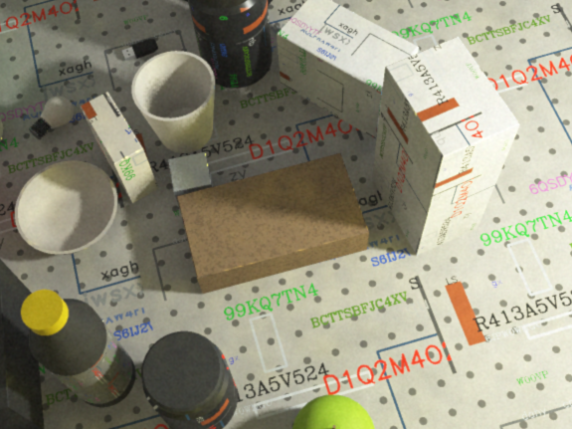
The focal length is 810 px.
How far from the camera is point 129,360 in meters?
0.697

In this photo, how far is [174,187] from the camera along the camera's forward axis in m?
0.756

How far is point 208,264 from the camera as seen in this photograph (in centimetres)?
71.5

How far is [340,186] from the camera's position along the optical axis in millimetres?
744

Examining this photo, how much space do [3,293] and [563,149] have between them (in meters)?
0.539

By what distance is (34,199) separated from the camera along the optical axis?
2.563 feet

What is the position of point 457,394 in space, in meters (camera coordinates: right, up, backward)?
(0.147, -0.155, -0.697)

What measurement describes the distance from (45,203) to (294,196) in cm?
25.1

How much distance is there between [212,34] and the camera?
76.6cm

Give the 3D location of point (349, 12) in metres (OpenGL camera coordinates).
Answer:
(0.061, 0.193, -0.779)

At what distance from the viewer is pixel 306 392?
702 millimetres

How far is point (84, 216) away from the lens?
78.3 cm
